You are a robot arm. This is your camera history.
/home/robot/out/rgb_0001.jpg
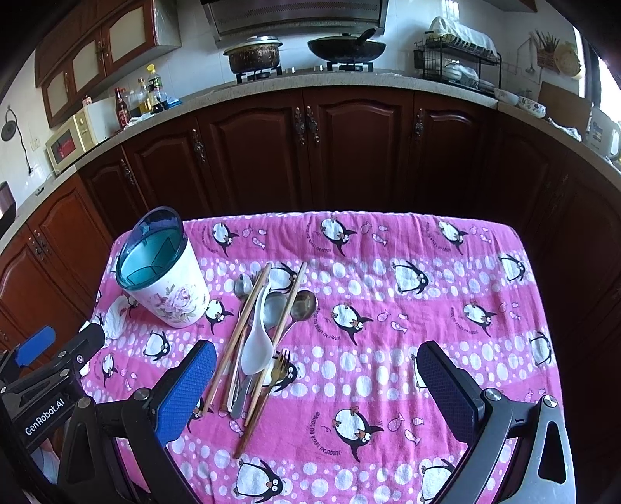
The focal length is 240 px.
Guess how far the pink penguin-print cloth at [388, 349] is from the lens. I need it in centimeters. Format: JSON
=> {"value_cm": 27}
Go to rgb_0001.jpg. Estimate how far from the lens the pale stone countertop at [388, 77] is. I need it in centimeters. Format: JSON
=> {"value_cm": 57}
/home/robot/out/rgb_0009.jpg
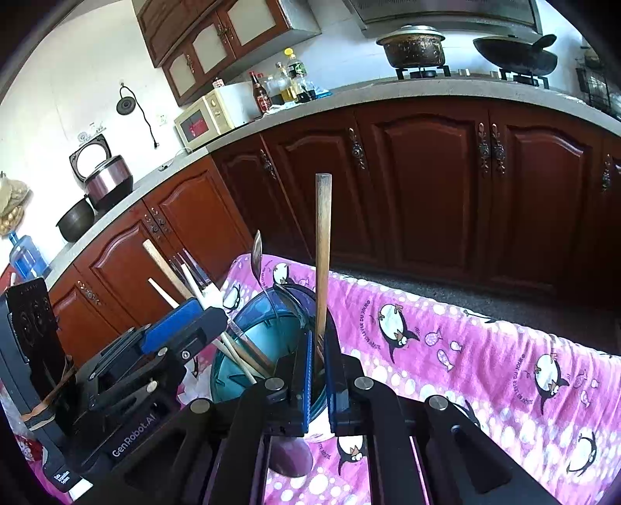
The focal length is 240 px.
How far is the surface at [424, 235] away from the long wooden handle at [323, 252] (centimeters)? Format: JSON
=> {"value_cm": 77}
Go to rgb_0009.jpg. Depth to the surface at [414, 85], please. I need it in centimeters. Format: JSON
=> {"value_cm": 43}
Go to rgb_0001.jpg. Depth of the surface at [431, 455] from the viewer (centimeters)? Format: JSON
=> {"value_cm": 18}
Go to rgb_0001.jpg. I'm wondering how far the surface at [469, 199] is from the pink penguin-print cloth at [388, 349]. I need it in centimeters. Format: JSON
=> {"value_cm": 104}
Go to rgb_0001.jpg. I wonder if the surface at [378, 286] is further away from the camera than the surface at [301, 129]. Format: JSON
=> {"value": false}
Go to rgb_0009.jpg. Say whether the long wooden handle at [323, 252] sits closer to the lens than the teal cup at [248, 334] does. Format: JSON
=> {"value": true}
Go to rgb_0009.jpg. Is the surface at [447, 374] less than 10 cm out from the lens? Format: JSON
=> {"value": false}
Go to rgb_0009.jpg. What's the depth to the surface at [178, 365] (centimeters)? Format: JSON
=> {"value_cm": 11}
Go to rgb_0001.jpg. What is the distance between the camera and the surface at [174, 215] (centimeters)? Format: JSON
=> {"value_cm": 28}
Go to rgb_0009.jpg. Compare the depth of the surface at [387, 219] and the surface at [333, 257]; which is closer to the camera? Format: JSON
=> {"value": "surface at [387, 219]"}
